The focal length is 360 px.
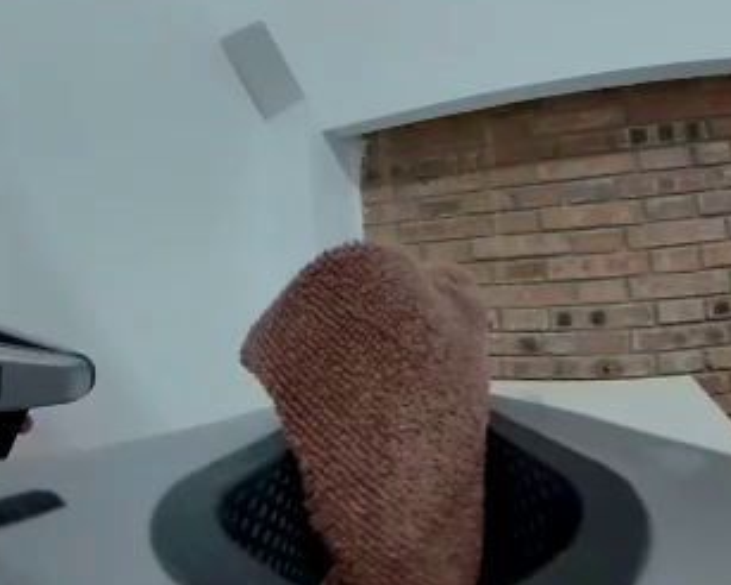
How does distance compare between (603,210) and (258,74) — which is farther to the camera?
(258,74)

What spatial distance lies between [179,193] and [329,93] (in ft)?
1.533

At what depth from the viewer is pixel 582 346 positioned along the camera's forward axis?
2.551 feet

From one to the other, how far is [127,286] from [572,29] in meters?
1.070

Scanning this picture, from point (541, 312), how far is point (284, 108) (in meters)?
0.855

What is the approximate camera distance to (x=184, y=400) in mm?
748

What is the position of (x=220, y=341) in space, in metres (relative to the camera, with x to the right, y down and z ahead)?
(-0.336, 0.119, 0.831)

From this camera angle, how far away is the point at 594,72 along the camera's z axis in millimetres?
566

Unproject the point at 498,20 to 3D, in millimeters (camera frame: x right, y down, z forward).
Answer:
(300, -616, 641)

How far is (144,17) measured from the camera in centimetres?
60.8

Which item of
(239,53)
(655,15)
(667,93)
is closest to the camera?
(655,15)

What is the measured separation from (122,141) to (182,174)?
0.150 meters

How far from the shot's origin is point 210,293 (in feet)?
2.668

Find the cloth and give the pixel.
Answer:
[382, 398]

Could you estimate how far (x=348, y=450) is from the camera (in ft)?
0.232

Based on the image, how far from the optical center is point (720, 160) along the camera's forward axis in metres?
0.567

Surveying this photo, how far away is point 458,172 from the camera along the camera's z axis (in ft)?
2.897

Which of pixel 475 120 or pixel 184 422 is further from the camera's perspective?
pixel 475 120
